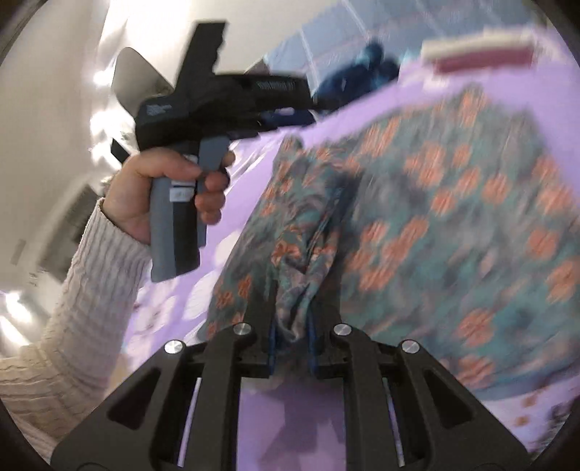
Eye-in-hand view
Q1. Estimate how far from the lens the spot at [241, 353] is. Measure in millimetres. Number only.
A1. 72

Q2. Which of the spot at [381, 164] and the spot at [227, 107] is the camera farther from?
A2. spot at [381, 164]

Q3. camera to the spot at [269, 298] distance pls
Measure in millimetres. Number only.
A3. 109

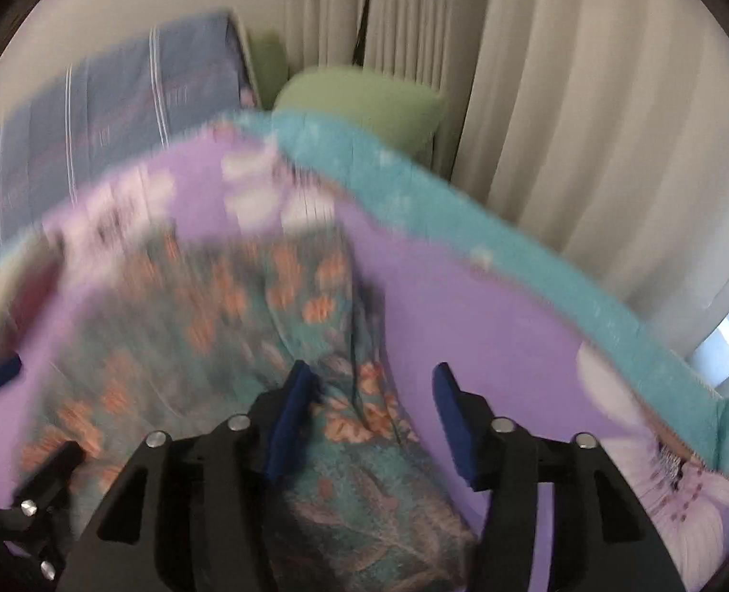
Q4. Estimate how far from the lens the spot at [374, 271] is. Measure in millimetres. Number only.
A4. 202

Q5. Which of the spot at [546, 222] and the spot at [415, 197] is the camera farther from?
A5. spot at [546, 222]

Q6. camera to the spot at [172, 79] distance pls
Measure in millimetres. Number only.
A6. 513

